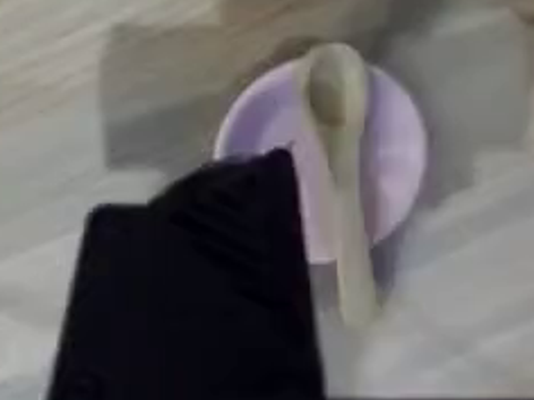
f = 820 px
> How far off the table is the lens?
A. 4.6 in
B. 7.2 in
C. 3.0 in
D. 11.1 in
D
